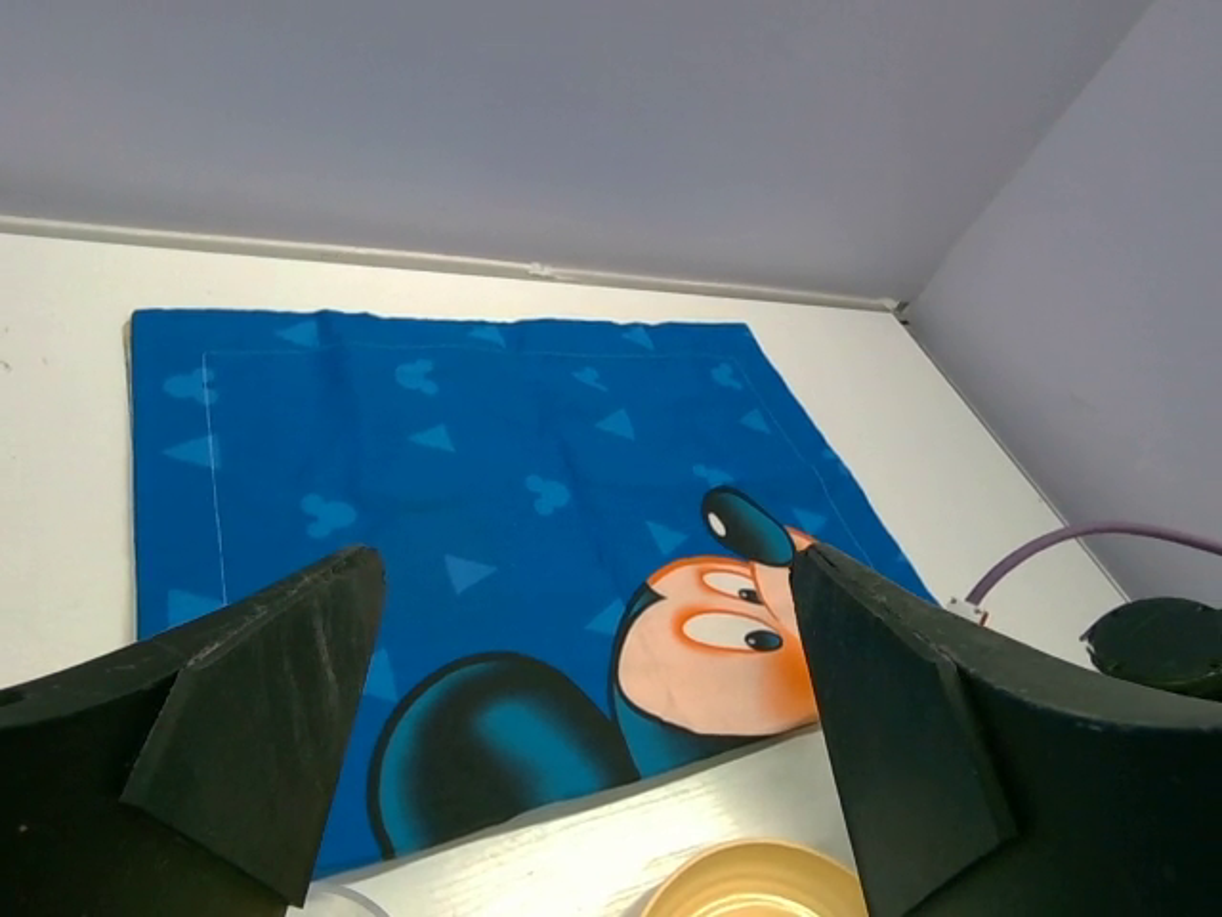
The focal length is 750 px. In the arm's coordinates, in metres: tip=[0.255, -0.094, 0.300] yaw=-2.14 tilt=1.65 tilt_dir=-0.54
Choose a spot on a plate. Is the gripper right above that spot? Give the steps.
Plate: at (749, 877)
Where the gripper would land: (390, 907)
Error right in the image ~ 0.188 m
Error up in the image ~ 0.029 m
Image right, in the arm's axes = (cos(yaw), sin(yaw)) = (cos(-2.14), sin(-2.14)) = (-0.539, -0.842)
Image up, in the arm's axes = (-sin(yaw), cos(yaw)) = (0.842, -0.539)
Move = error right * image right + error up * image up = 0.188 * (-0.539, -0.842) + 0.029 * (0.842, -0.539) = (-0.077, -0.174) m
Target = tip + move = (0.255, -0.094) + (-0.077, -0.174) = (0.178, -0.268) m
Distance to move = sqrt((-0.077)**2 + (-0.174)**2) = 0.190 m
Lined up (within 0.02 m)? 0.190 >= 0.02, so no
